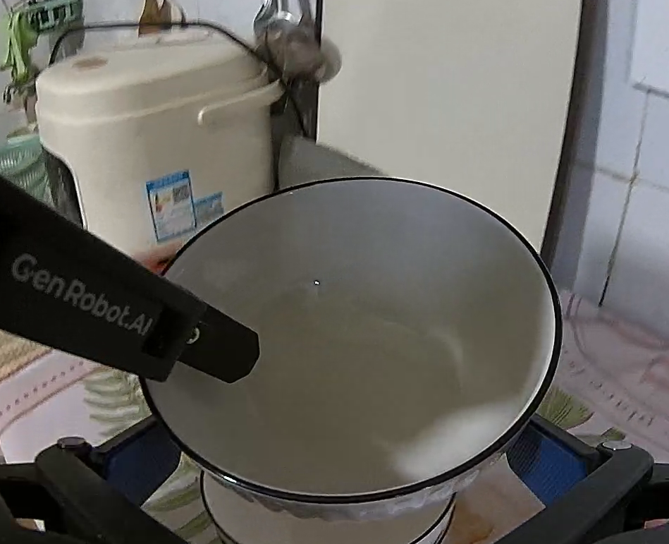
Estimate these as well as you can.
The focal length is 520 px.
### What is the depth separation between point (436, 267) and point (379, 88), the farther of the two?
29.8 centimeters

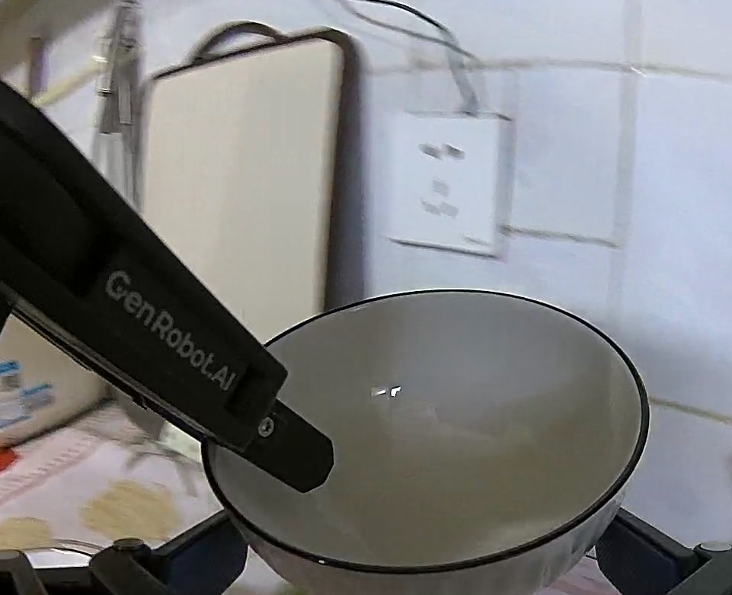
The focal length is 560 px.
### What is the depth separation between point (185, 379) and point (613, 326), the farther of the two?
23.6 centimeters

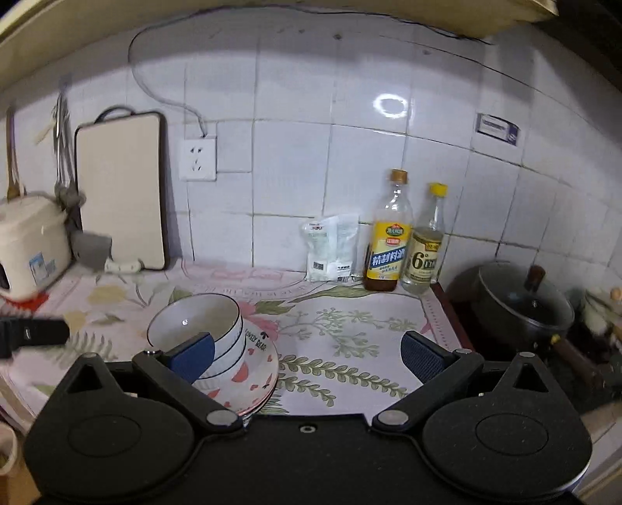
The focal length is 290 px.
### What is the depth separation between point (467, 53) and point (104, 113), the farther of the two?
7.6 centimeters

